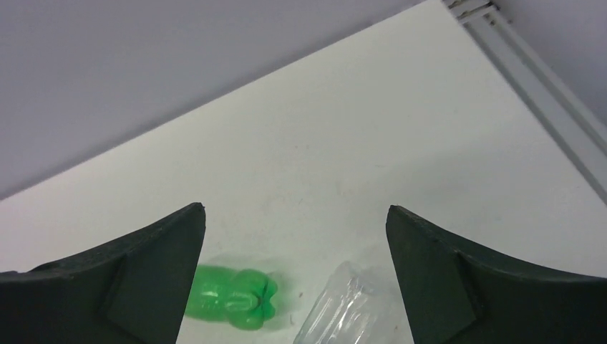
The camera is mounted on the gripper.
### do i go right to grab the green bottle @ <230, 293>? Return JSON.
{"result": false}

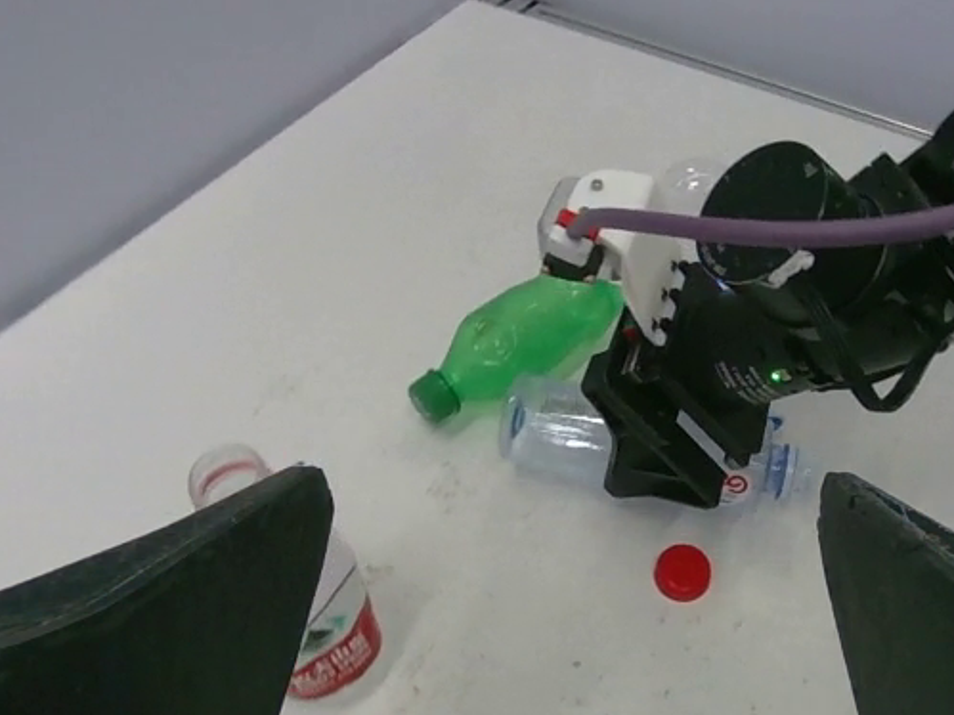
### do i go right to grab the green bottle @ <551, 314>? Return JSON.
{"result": false}

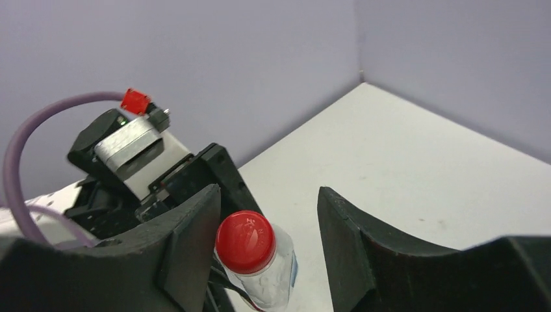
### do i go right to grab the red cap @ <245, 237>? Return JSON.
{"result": false}

